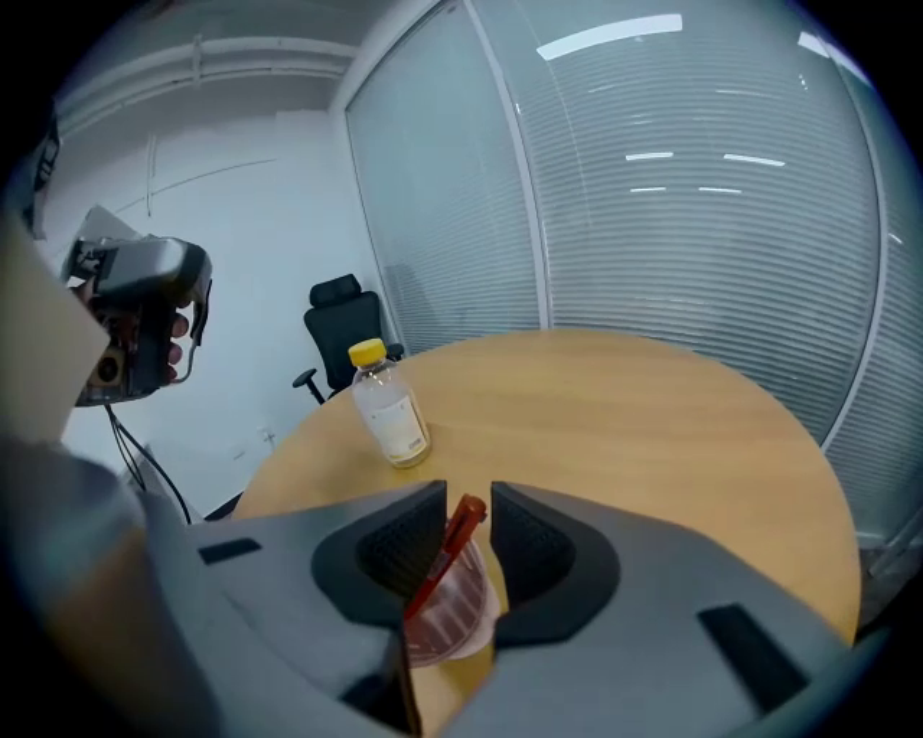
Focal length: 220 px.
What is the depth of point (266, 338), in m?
1.14
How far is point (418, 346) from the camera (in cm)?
144.1
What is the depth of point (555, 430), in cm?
30.1
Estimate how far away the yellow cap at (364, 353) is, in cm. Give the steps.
Physical size ≈ 4.1 cm
Edge pixels: (349, 358), (384, 347)
Size in the image = √((384 - 349)² + (358 - 347)²) = 37 px
Distance = focal length · physical size / size in the image = 220 · 4.1 / 37 = 24.4 cm
